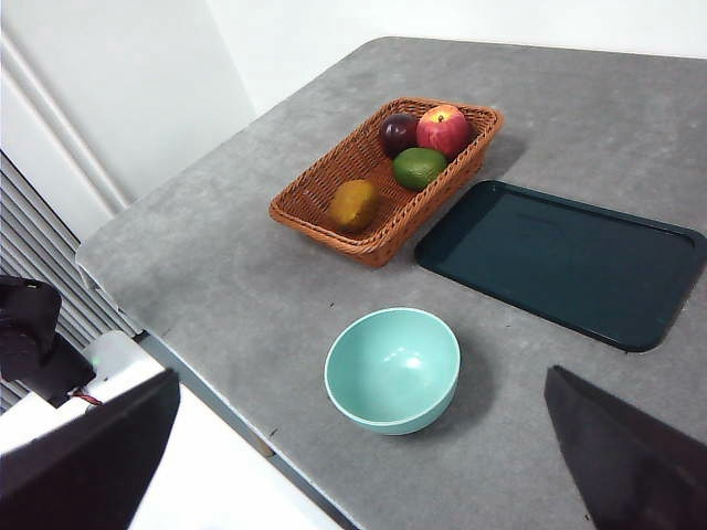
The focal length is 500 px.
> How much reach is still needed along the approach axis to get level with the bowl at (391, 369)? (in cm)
approximately 30.7 cm
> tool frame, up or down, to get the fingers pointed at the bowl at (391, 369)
down
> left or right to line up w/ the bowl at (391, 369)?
right
